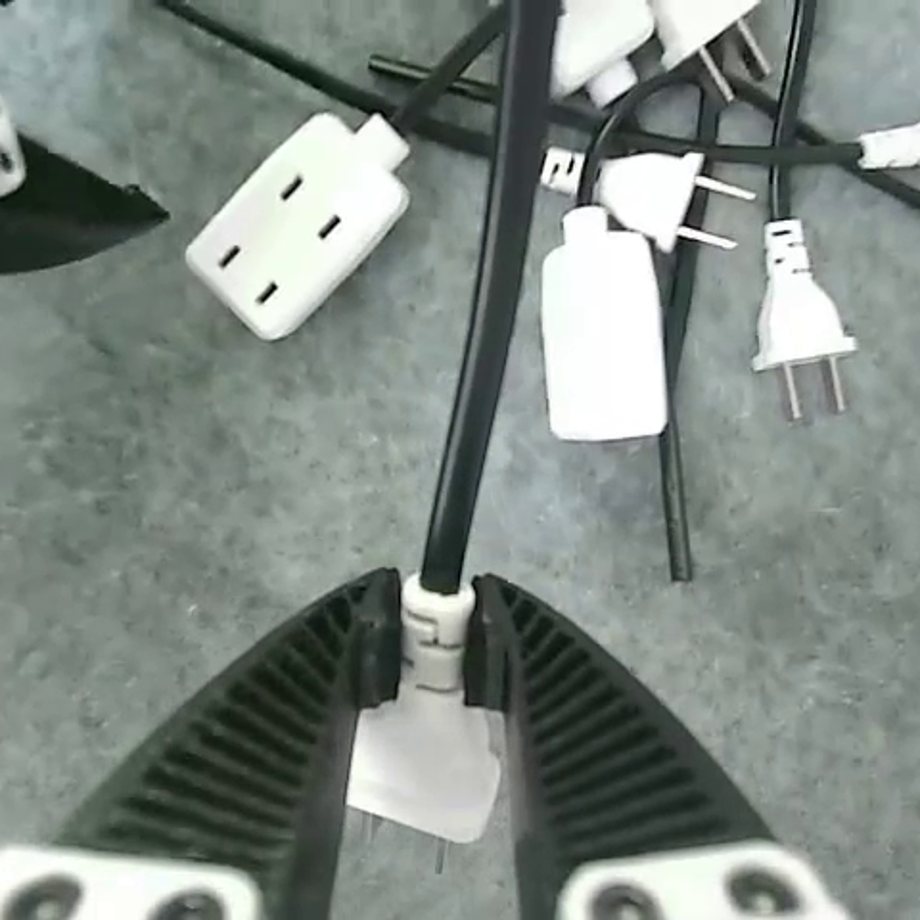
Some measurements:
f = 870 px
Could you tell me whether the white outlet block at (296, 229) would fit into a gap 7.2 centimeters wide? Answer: yes
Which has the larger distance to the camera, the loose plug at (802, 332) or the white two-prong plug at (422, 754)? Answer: loose plug
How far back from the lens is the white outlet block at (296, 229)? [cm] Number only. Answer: 20.6
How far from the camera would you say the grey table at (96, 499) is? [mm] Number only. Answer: 234
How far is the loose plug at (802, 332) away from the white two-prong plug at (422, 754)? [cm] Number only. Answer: 15.8
